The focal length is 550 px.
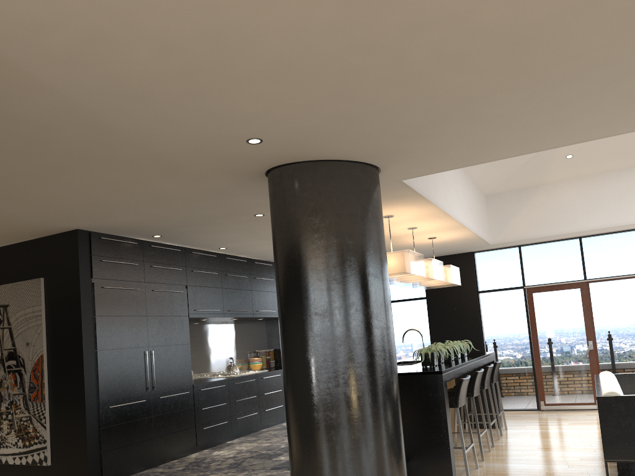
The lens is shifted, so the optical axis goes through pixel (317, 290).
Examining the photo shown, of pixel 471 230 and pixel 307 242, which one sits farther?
pixel 471 230

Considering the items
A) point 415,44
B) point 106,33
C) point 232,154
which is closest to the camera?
point 106,33

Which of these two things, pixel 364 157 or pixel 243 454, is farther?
pixel 243 454

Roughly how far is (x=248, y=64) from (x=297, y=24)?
0.37 m

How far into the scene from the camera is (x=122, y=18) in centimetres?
209

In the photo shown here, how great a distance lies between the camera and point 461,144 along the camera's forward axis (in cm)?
386

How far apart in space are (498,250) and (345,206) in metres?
6.12

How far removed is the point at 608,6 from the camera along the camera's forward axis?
2.28 m

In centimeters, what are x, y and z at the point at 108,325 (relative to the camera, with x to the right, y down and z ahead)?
(-213, 36, 559)

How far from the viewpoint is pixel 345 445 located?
377 centimetres

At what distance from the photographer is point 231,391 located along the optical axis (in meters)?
7.32

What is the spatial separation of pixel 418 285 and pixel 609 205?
3.23m

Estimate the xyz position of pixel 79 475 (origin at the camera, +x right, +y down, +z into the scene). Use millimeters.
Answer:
(-2284, 1770, 5245)

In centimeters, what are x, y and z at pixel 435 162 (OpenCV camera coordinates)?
(91, -99, 421)

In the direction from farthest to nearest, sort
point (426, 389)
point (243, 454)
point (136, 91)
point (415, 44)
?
point (243, 454)
point (426, 389)
point (136, 91)
point (415, 44)

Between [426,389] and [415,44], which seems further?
[426,389]

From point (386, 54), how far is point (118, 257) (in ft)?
13.6

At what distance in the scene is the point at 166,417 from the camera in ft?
20.3

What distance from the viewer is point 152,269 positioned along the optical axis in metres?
6.25

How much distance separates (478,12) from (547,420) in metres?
7.03

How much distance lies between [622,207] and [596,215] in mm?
350

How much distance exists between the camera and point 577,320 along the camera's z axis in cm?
869

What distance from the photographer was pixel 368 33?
2.34 m
